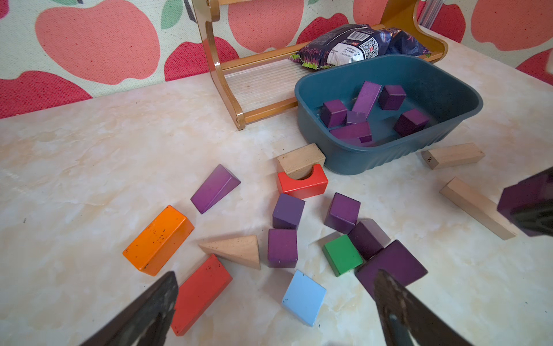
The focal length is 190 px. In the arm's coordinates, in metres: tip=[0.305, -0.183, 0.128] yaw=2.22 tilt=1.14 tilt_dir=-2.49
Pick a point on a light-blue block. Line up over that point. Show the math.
Light-blue block: pixel (302, 300)
Going straight down, the gripper lands at: (273, 304)
Gap right in the image ~ 0.024 m
Gap up in the image ~ 0.000 m
Image right, in the arm's axes = (cos(yaw), sin(yaw)) = (cos(2.22), sin(2.22)) = (-0.605, 0.797)
Image up, in the arm's axes = (-sin(yaw), cos(yaw)) = (-0.797, -0.605)
Move = gap right * image right + gap up * image up = 0.024 * (-0.605, 0.797) + 0.000 * (-0.797, -0.605) = (-0.015, 0.019) m
Goal = tip + move = (0.305, -0.183) + (-0.015, 0.019) = (0.290, -0.164) m
Length of the move = sqrt((-0.015)**2 + 0.019**2) = 0.024 m
Lined up already (within 0.02 m)? 0.024 >= 0.02, so no
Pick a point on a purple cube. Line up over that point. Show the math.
Purple cube: pixel (340, 220)
Going straight down, the gripper lands at: (273, 304)
Gap right in the image ~ 0.073 m
Gap up in the image ~ 0.069 m
Image right, in the arm's axes = (cos(yaw), sin(yaw)) = (cos(2.22), sin(2.22)) = (-0.605, 0.797)
Image up, in the arm's axes = (-sin(yaw), cos(yaw)) = (-0.797, -0.605)
Move = gap right * image right + gap up * image up = 0.073 * (-0.605, 0.797) + 0.069 * (-0.797, -0.605) = (-0.099, 0.016) m
Goal = tip + move = (0.305, -0.183) + (-0.099, 0.016) = (0.206, -0.167) m
Length of the move = sqrt((-0.099)**2 + 0.016**2) = 0.100 m
Lined up already (within 0.02 m)? 0.100 >= 0.02, so no
